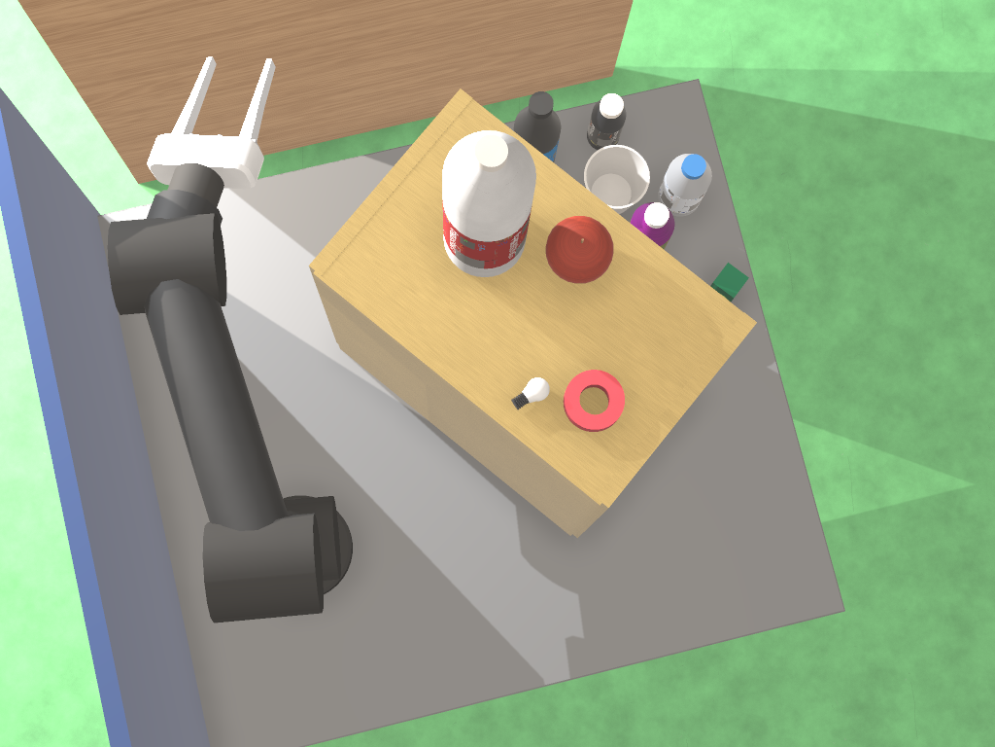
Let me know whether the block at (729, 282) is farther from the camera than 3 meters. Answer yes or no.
no
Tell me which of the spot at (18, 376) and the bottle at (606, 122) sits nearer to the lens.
the bottle at (606, 122)
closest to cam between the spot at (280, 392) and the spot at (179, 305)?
the spot at (179, 305)
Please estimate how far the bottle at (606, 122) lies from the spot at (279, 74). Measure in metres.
0.66 meters
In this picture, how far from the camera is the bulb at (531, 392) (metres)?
1.76 meters
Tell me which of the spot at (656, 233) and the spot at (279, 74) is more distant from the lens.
the spot at (279, 74)
